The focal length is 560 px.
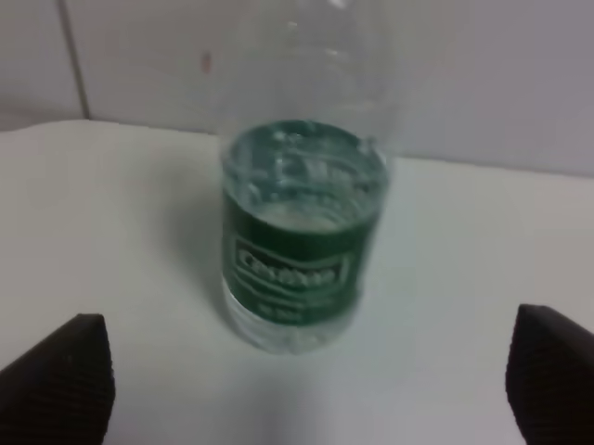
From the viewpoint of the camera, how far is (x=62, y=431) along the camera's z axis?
94 mm

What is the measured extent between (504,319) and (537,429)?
0.440 feet

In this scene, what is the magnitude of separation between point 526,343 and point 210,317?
13.1 centimetres

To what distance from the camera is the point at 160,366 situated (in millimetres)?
200

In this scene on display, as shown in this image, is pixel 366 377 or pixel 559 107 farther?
pixel 559 107

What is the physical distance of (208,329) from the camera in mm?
214

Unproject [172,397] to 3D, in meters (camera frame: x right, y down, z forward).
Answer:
(-0.043, 0.059, 0.192)

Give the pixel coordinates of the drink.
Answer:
(302, 236)

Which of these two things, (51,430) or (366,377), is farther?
(366,377)

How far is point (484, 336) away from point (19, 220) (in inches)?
7.85

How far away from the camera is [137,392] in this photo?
0.192m

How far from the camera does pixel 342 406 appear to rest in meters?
0.199

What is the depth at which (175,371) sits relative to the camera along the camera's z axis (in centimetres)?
20.0

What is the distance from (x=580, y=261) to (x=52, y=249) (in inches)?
9.45

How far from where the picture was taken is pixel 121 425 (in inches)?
7.19

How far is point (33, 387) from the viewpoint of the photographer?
86mm

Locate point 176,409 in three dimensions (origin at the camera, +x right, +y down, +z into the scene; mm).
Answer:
(-41, 62, 189)
